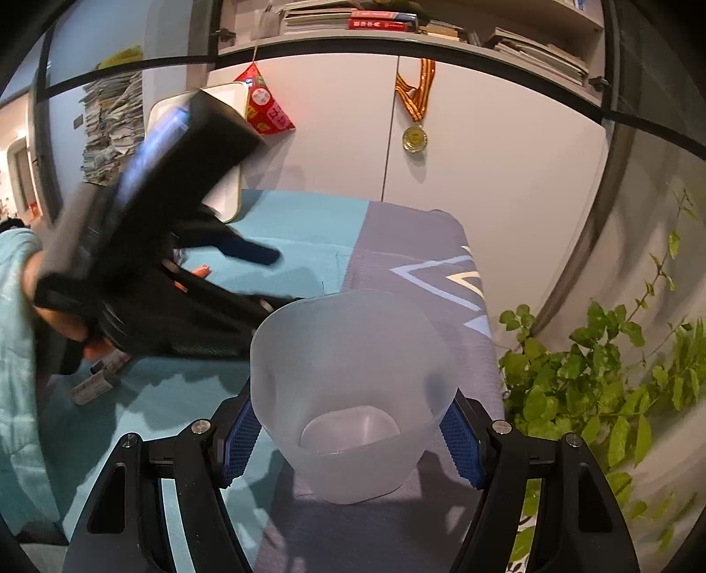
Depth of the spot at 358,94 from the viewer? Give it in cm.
47.2 centimetres
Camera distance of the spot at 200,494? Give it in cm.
4.6 centimetres
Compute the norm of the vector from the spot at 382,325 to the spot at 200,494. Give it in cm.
10.0 centimetres
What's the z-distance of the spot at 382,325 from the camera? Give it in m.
0.124 metres
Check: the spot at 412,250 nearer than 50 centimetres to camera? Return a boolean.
true
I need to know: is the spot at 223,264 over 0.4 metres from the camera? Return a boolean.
false
